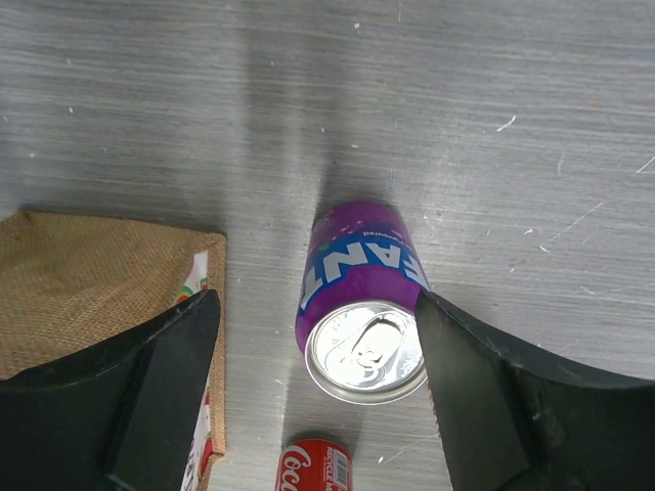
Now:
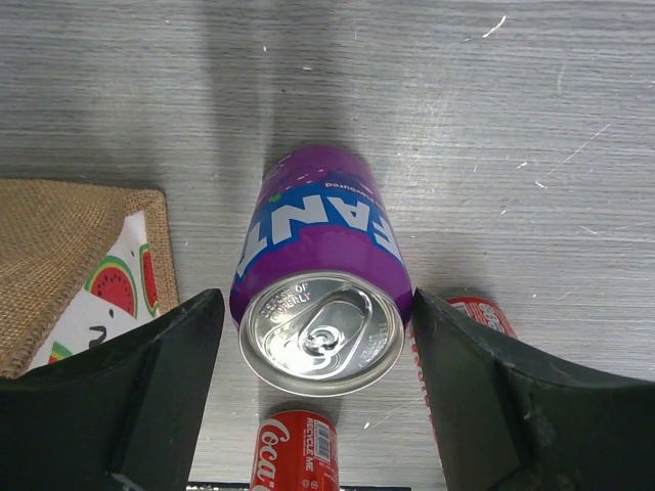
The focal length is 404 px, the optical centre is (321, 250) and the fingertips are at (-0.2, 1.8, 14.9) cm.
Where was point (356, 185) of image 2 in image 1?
[389, 232]
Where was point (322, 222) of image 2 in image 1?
[364, 263]
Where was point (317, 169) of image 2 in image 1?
[356, 221]
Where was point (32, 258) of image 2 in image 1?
[125, 284]
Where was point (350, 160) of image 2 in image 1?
[384, 212]
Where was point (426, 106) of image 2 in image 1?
[449, 180]
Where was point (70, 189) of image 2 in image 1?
[151, 229]
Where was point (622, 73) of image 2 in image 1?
[610, 163]
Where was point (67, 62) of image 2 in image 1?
[166, 132]
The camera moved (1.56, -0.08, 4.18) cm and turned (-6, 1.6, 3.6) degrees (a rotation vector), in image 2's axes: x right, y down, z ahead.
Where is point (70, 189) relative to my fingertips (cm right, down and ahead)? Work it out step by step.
In image 1: (151, 229)
Lens distortion: small
Without the rotation = (151, 229) rotated by (6, -1.6, -3.6) degrees = (133, 197)
Shift in x = 133 - 70 = 63 px
Pixels from centre = 133 - 321 = -188 px
Depth = (focal length · move right - pixels from centre · move ahead) / shift = (404 · 1.56 - (-188) · 4.18) / 63 = (630.24 - (-785.84)) / 63 = 1416.08 / 63 = 22.5 cm
Right of the camera ≈ -14.2 cm
Down from the camera ≈ -3.4 cm
From the fingertips = (right, down, depth) - fingertips = (-14.2, -3.4, 22.5) - (-0.2, 1.8, 14.9) = (-14.0, -5.2, 7.6) cm
Between the fingers? no
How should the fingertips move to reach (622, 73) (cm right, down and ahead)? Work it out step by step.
In image 1: (610, 163)
Lens distortion: small
Without the rotation = (610, 163) rotated by (6, -1.6, -3.6) degrees = (594, 102)
Shift in y = 102 - 73 = 29 px
Pixels from centre = 102 - 250 = -148 px
Depth = (focal length · move down - pixels from centre · move ahead) / shift = (404 · (-0.08) - (-148) · 4.18) / 29 = (-32.32 - (-618.64)) / 29 = 586.32 / 29 = 20.2 cm
Right of the camera ≈ 15.3 cm
Down from the camera ≈ -9.0 cm
From the fingertips = (right, down, depth) - fingertips = (15.3, -9.0, 20.2) - (-0.2, 1.8, 14.9) = (15.5, -10.8, 5.3) cm
Between the fingers? no
